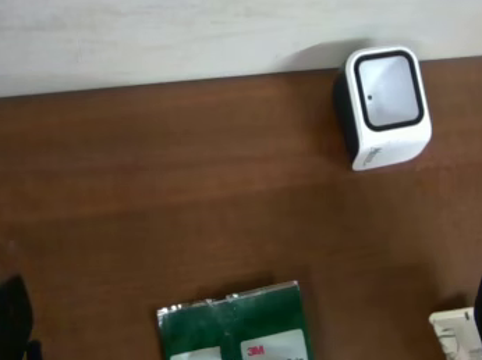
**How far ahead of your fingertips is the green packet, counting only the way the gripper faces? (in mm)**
236mm

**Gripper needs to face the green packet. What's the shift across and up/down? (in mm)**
22mm to the left; 296mm down

